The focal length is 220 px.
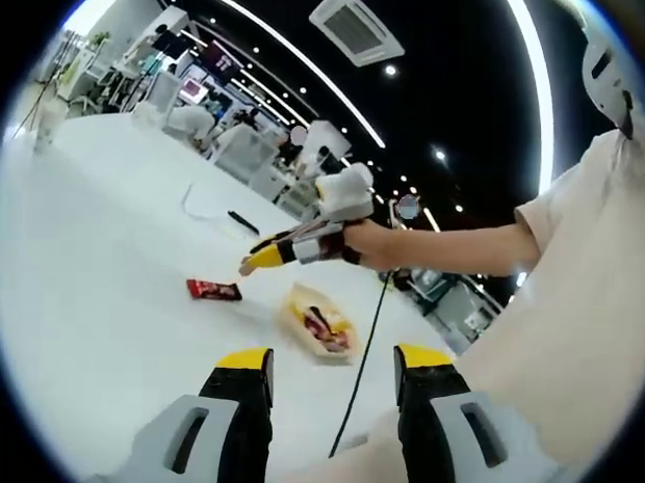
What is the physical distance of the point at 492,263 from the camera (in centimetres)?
26.5

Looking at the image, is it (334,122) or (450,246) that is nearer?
(450,246)

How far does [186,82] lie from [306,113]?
3762mm

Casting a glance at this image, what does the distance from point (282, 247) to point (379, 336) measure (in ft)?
1.805

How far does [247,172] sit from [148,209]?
1712 mm

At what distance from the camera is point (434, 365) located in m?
0.077

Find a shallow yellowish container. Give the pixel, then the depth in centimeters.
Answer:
[316,323], 42.8 centimeters

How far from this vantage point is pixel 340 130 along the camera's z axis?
199.25 inches

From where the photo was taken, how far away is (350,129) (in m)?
4.921

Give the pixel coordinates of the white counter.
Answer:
(86,260)

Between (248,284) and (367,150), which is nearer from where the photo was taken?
(248,284)

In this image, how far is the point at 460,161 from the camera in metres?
3.031

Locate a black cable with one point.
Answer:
(361, 368)

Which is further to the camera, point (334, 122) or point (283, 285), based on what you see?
point (334, 122)

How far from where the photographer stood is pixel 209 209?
1.812ft

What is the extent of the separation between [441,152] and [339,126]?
277.8 cm

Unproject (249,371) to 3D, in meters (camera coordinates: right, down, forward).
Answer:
(-0.032, 0.056, 0.080)

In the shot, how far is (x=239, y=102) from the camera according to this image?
15.575ft

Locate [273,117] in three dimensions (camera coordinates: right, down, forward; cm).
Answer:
(-130.8, -322.2, 501.5)

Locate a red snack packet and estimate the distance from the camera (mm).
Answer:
(213, 290), 310 mm

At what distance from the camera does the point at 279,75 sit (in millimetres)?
4158
